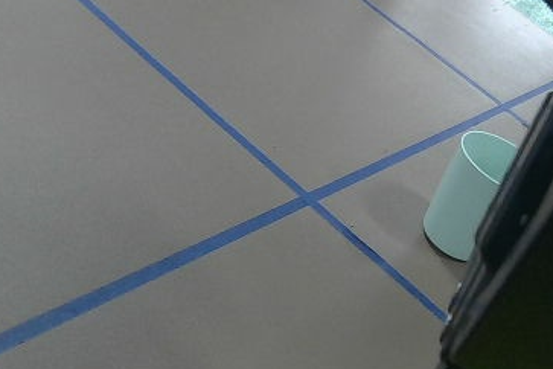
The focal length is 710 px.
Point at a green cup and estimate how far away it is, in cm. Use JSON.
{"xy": [471, 179], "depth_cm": 52.2}
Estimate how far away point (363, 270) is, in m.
0.51
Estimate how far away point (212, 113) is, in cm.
56.5
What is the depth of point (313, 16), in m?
0.80
